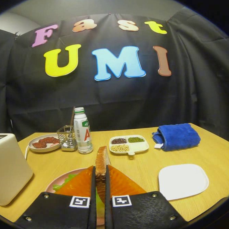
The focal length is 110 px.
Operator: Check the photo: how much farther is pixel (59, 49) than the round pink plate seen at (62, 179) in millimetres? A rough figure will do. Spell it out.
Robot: Five hundred thirteen millimetres.
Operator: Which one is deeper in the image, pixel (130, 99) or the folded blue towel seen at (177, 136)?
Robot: Pixel (130, 99).
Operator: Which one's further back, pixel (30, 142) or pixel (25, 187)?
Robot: Pixel (30, 142).
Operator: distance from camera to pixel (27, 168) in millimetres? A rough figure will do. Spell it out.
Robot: Two hundred nineteen millimetres.
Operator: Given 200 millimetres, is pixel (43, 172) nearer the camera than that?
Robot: No.
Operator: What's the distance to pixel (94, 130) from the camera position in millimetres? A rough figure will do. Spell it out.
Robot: Eight hundred seven millimetres.
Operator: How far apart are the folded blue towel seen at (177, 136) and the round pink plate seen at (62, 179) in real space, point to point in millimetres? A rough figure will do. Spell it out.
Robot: Four hundred thirty-nine millimetres.
